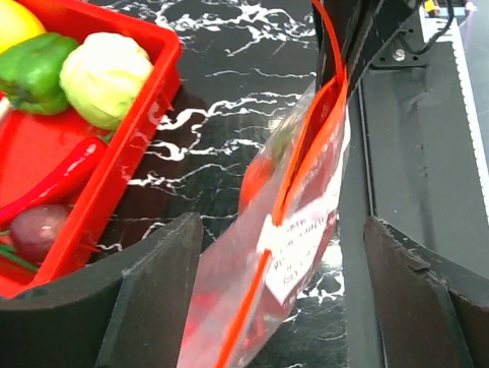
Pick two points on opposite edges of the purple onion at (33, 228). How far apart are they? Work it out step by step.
Physical span ≈ 5.3 cm
Endpoints: (19, 255), (47, 204)
Apparent span = √((47 − 19)² + (255 − 204)²) = 58 px
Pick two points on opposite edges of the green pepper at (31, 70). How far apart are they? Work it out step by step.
Physical span ≈ 8.2 cm
Endpoints: (25, 111), (36, 37)
Apparent span = √((36 − 25)² + (111 − 37)²) = 75 px
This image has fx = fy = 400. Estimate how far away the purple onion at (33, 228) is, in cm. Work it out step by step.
Depth = focal length × physical span ÷ apparent span = 400 × 5.3 ÷ 58 = 36.6 cm
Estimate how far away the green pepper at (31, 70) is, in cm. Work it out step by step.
Depth = focal length × physical span ÷ apparent span = 400 × 8.2 ÷ 75 = 43.7 cm
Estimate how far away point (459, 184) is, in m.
0.433
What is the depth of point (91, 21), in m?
0.427
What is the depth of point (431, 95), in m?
0.469
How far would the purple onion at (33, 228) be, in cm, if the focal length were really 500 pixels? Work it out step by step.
Depth = focal length × physical span ÷ apparent span = 500 × 5.3 ÷ 58 = 45.7 cm
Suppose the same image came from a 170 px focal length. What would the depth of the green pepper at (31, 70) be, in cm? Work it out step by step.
Depth = focal length × physical span ÷ apparent span = 170 × 8.2 ÷ 75 = 18.6 cm
